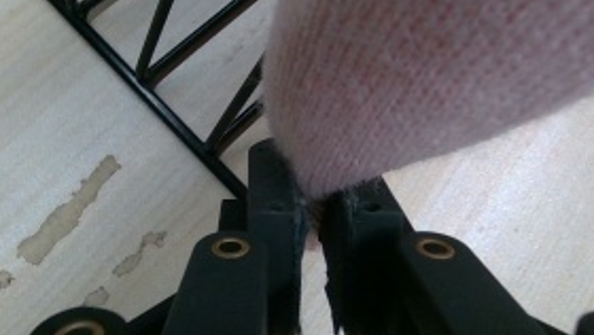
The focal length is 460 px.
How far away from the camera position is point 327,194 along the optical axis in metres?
0.09

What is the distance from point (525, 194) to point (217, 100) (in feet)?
0.36

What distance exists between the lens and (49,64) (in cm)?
14.4

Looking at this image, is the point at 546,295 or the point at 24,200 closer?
the point at 24,200

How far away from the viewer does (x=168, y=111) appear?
0.14m

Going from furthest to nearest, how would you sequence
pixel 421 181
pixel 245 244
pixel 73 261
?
pixel 421 181 > pixel 73 261 > pixel 245 244

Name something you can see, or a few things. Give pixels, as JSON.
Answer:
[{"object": "cloth", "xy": [493, 20]}]

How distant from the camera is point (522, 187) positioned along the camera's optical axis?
0.545 feet

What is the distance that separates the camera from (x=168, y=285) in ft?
0.45

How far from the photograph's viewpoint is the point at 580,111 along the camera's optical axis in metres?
0.18

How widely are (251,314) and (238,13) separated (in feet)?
0.41

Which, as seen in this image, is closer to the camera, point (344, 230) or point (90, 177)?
point (344, 230)

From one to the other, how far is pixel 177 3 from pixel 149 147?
53 mm

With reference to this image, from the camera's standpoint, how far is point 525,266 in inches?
6.34

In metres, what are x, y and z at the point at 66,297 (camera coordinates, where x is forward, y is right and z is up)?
(0.132, -0.068, -0.038)

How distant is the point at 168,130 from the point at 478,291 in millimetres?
109

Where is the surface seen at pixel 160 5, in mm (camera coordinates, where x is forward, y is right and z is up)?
(142, -44, 52)

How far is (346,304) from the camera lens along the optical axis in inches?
3.27
